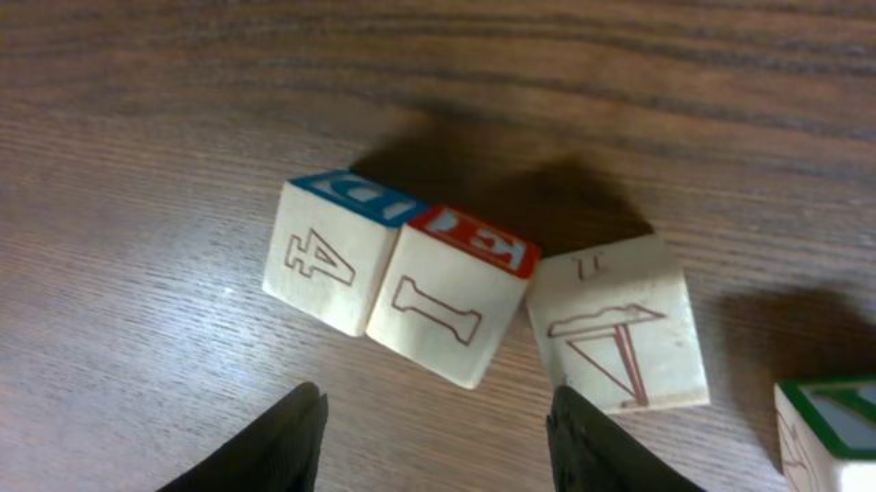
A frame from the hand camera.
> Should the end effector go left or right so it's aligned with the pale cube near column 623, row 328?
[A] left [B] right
B
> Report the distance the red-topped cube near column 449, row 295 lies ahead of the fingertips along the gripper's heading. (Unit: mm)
13 mm
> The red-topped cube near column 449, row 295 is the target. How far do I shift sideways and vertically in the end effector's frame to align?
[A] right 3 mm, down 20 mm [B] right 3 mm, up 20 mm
B
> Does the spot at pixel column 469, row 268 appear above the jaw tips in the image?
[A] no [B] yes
B
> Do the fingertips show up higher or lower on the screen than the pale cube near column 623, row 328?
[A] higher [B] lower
B
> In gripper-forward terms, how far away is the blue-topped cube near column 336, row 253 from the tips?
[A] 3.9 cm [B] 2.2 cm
B
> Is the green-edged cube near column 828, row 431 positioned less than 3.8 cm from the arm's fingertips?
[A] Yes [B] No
B
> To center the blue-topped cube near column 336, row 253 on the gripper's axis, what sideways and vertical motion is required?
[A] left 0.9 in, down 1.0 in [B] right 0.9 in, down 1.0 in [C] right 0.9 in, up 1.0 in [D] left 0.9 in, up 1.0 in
D
